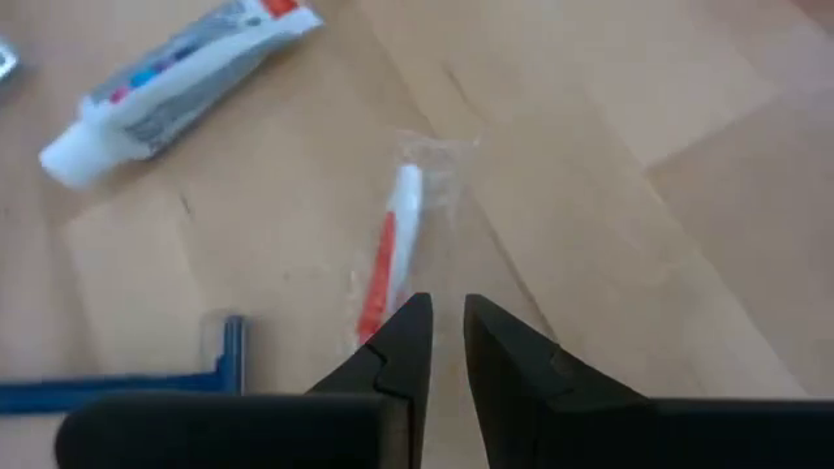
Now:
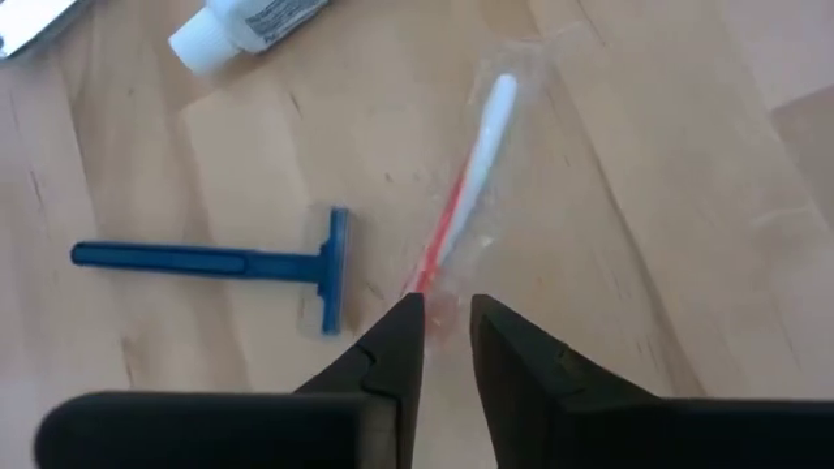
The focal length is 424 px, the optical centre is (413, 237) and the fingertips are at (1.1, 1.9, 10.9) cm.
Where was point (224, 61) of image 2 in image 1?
[104, 172]
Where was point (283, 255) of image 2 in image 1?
[175, 377]
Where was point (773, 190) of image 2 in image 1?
[662, 248]
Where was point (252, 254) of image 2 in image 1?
[141, 380]
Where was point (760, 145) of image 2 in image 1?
[644, 204]
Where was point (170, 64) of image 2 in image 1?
[45, 179]
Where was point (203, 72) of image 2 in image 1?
[81, 184]
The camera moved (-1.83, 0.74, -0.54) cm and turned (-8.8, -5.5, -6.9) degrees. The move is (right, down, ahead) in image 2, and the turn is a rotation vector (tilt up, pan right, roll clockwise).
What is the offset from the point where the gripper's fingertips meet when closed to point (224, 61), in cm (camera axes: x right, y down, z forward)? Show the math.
In image 1: (104, 172)
Lens distortion: small
With the camera's turn undone = (104, 172) rotated by (8.8, 5.5, 6.9) degrees = (165, 75)
Disparity in x = 165 − 224 = -59 px
Pixels from centre = 165 − 413 = -248 px
Depth = (focal length × move right − pixels from centre × move ahead) ÷ disparity = (424 × (-1.83) − (-248) × (-0.54)) ÷ (-59) = (-775.92 − 133.92) ÷ (-59) = -909.84 ÷ (-59) = 15.4 cm
Right of the camera = (x − centre x) × depth ÷ focal length = (224 − 413) × 15.4 ÷ 424 = -6.9 cm
Down from the camera = (y − centre y) × depth ÷ focal length = (61 − 237) × 15.4 ÷ 424 = -6.4 cm
From the fingertips = (right, down, depth) − fingertips = (-6.9, -6.4, 15.4) − (1.1, 1.9, 10.9) = (-8.0, -8.3, 4.5) cm
Between the fingers? no
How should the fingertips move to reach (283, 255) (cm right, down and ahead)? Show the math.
In image 1: (175, 377)
Lens distortion: small
With the camera's turn undone = (175, 377) rotated by (8.8, 5.5, 6.9) degrees = (222, 278)
Disparity in x = 222 − 283 = -61 px
Pixels from centre = 222 − 413 = -191 px
Depth = (focal length × move right − pixels from centre × move ahead) ÷ disparity = (424 × (-1.83) − (-191) × (-0.54)) ÷ (-61) = (-775.92 − 103.14) ÷ (-61) = -879.06 ÷ (-61) = 14.4 cm
Right of the camera = (x − centre x) × depth ÷ focal length = (283 − 413) × 14.4 ÷ 424 = -4.4 cm
Down from the camera = (y − centre y) × depth ÷ focal length = (255 − 237) × 14.4 ÷ 424 = 0.6 cm
From the fingertips = (right, down, depth) − fingertips = (-4.4, 0.6, 14.4) − (1.1, 1.9, 10.9) = (-5.5, -1.3, 3.5) cm
Between the fingers? no
